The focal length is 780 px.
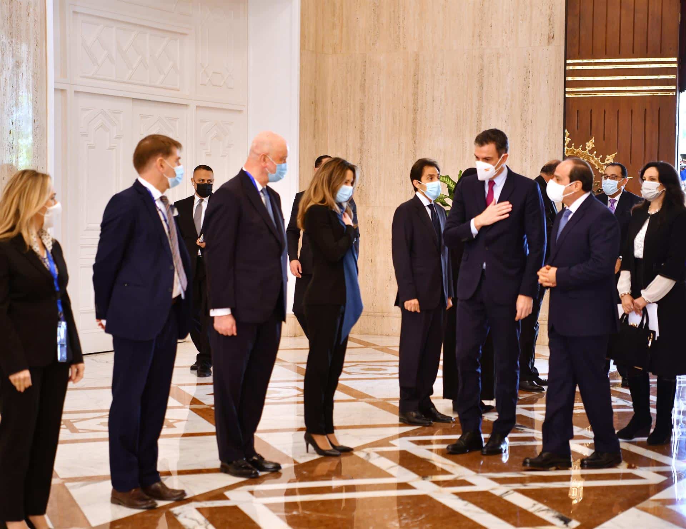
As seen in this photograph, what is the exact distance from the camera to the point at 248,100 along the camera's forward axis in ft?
28.6

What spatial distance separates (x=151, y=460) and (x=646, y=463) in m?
2.54

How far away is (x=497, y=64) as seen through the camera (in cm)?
827

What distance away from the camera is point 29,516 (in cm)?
302

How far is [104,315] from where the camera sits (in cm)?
333

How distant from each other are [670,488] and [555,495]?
600 mm

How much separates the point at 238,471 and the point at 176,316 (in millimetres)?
843

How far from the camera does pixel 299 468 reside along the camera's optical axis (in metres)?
3.95

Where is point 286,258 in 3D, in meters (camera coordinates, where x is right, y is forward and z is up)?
(-0.29, 3.92, 0.03)

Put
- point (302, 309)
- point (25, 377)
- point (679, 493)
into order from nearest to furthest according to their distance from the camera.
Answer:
point (25, 377), point (679, 493), point (302, 309)

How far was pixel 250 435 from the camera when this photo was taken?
3.86 metres

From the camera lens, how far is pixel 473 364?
13.9 ft

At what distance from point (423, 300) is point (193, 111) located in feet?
14.1

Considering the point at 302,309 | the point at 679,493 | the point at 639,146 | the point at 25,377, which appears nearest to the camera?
the point at 25,377

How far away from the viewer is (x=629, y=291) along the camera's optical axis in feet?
14.9

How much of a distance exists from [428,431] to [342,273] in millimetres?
1276

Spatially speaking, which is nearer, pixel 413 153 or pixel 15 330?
pixel 15 330

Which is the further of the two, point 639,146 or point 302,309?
point 639,146

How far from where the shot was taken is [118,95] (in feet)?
24.5

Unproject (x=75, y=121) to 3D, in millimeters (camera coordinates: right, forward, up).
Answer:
(-2431, 7113, 1298)

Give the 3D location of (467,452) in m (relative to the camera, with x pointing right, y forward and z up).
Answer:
(0.68, 4.27, -1.02)

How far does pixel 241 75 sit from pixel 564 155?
3.57 m

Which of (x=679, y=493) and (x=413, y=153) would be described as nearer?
(x=679, y=493)
